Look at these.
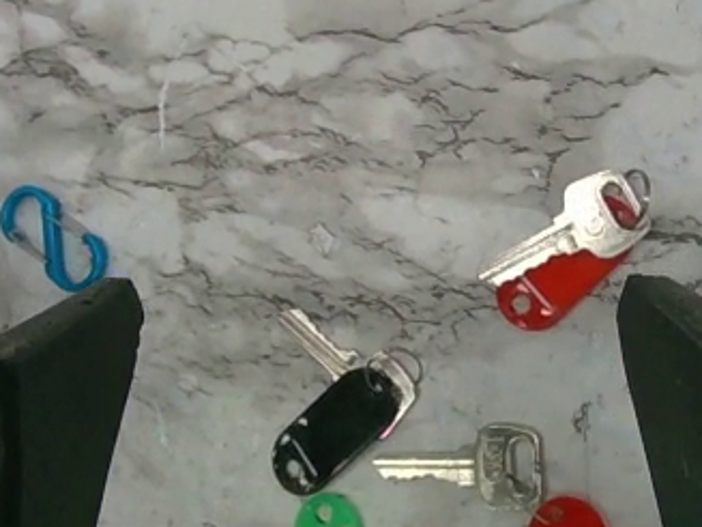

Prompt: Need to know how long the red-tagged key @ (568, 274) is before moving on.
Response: 2.3 in.

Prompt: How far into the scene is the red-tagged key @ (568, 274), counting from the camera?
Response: 9.9 in.

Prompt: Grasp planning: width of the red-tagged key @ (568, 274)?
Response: 0.9 in.

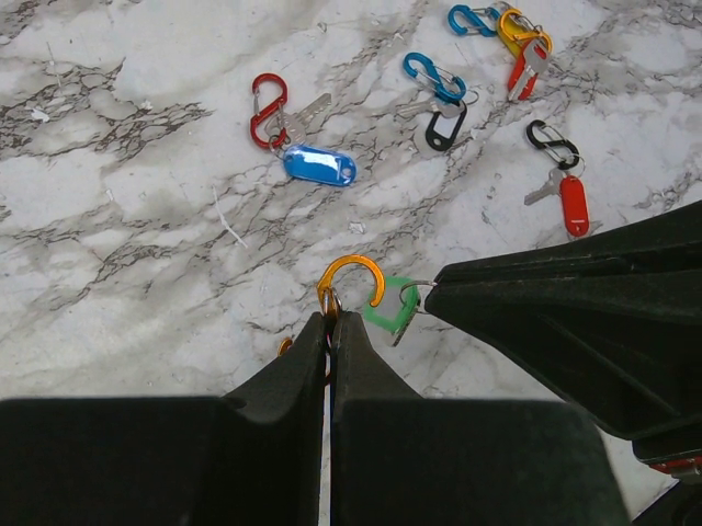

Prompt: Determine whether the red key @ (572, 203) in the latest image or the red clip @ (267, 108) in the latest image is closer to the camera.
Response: The red clip.

